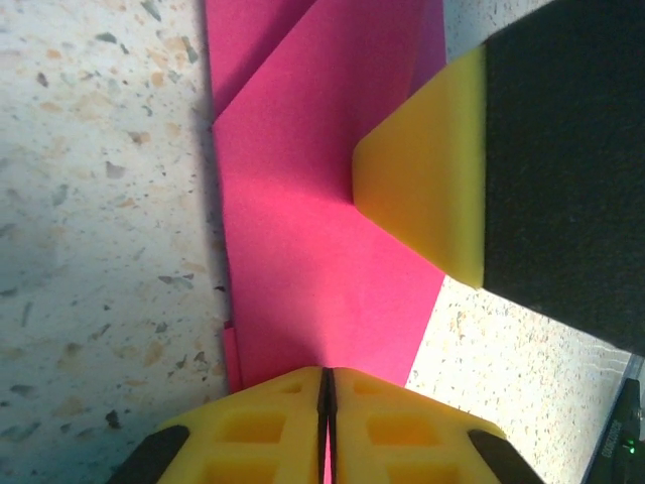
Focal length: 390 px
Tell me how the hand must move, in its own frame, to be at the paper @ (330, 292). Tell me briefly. Should be 0.0 centimetres right, 1.7 centimetres up and 1.4 centimetres forward.
